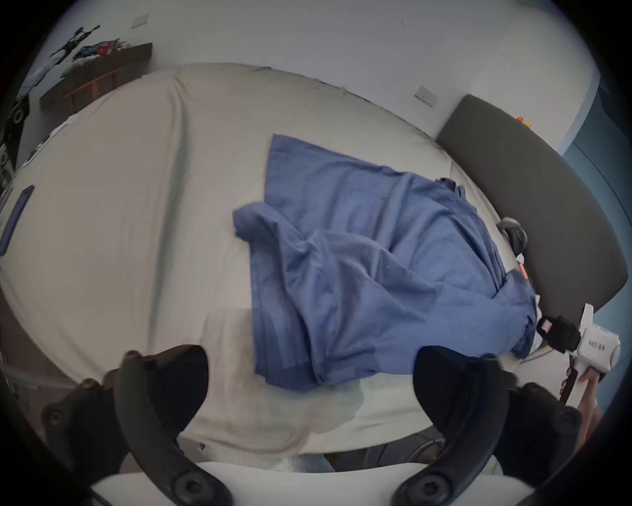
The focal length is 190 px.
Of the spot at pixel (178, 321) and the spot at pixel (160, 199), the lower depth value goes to the spot at pixel (178, 321).
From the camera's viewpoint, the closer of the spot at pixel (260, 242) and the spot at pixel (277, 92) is the spot at pixel (260, 242).
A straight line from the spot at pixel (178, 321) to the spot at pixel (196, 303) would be 0.02 meters long.
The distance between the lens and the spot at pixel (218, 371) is 0.11 meters.
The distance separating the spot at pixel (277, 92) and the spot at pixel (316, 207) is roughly 0.58 meters.
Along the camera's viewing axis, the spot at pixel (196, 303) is 0.13 meters out.
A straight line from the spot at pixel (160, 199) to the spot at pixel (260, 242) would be 0.12 meters long.
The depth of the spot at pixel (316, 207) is 0.23 meters.
